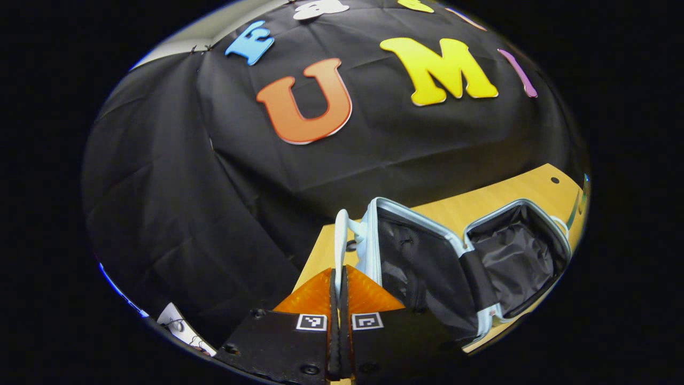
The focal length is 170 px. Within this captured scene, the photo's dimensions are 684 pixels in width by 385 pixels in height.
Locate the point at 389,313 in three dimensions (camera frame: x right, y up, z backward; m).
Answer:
(0.025, -0.069, -0.064)

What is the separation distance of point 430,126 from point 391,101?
13.6cm

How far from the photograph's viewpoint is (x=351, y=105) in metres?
0.41

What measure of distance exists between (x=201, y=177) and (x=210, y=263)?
380 mm

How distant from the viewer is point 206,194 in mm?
496

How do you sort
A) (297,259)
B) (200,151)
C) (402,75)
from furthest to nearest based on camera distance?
(297,259) > (200,151) > (402,75)

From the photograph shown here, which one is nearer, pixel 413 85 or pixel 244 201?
pixel 413 85

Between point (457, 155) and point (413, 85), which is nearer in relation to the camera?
point (413, 85)

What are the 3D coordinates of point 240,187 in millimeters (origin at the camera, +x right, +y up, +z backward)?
(-393, 31, -579)

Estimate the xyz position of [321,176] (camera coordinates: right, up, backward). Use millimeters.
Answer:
(-61, 65, -523)

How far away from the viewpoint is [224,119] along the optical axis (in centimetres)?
48.6

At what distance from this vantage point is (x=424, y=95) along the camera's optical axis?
35.4cm

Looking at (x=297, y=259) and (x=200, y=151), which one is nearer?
(x=200, y=151)

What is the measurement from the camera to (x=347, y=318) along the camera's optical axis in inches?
2.64

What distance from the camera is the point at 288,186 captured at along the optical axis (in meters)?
0.56

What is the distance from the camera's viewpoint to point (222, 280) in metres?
0.47

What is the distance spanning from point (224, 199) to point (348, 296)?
0.65 m

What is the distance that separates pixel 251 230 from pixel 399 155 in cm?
61.2

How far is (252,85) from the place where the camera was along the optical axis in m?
0.43

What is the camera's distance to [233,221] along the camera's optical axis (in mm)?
556

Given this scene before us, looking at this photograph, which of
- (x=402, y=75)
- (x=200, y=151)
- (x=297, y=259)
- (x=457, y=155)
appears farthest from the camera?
(x=297, y=259)

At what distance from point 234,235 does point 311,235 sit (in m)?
0.32

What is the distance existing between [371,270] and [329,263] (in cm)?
30.5
